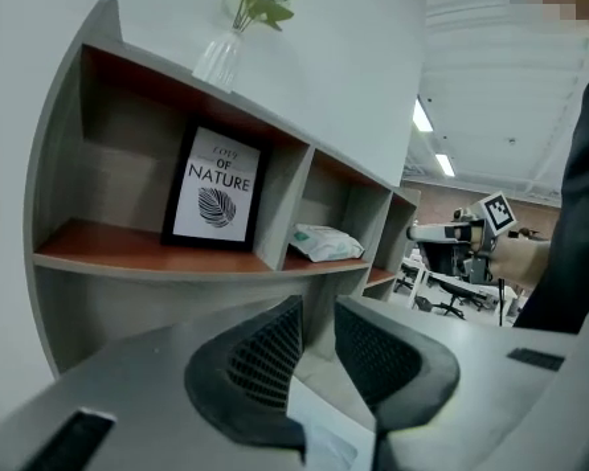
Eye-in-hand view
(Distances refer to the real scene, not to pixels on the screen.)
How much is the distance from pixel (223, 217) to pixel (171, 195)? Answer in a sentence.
A straight line from pixel (223, 217) to pixel (171, 195) would be 9.0 cm long.
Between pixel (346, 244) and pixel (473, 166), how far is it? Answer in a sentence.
The actual distance between pixel (473, 166) and pixel (346, 244) is close to 442.4 cm.
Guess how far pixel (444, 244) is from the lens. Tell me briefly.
The depth at pixel (444, 244) is 29.7 cm.
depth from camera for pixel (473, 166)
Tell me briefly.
The distance between the lens and pixel (473, 166) is 290.6 cm.
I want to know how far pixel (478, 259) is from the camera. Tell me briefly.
The range from the camera to pixel (478, 259) is 25.5 cm.
